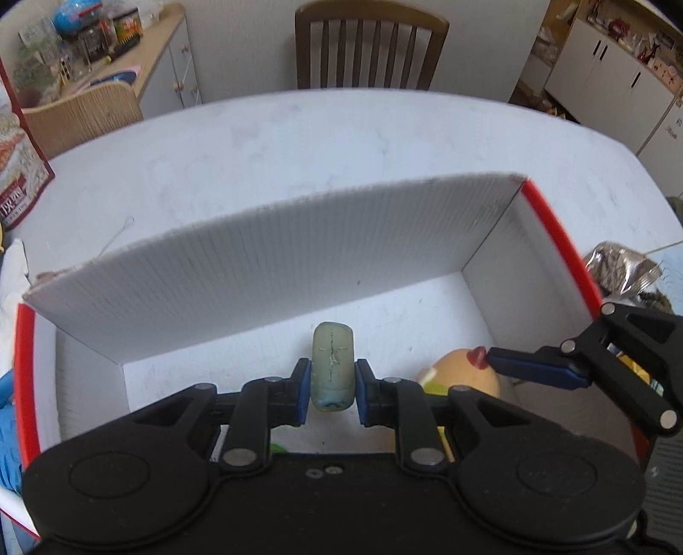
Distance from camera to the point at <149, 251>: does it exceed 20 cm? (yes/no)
No
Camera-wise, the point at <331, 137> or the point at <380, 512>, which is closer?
point at <380, 512>
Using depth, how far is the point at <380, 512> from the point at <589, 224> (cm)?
41.9
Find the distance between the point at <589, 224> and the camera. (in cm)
29.8
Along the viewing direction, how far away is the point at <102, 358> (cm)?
16.5
